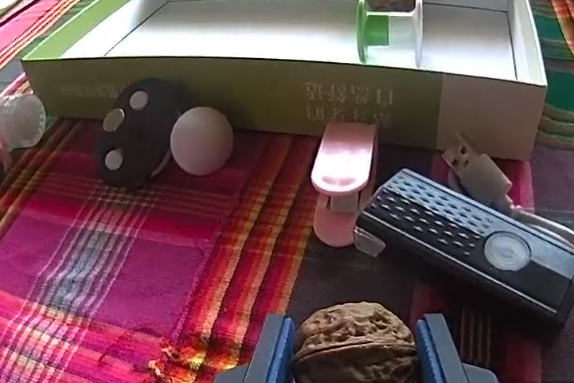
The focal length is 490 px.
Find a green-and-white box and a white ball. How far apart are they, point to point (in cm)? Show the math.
Green-and-white box: at (257, 32), depth ~ 26.4 cm
White ball: at (204, 133), depth ~ 17.2 cm
Offset across the image ~ 7.2 cm
Depth offset = 26.4 - 17.2 = 9.2 cm
Total distance = sqrt(offset across the image**2 + depth offset**2) = sqrt(7.2**2 + 9.2**2) = 11.7 cm
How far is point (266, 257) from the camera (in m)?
0.155
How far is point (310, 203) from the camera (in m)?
0.171
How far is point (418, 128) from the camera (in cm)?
17.9
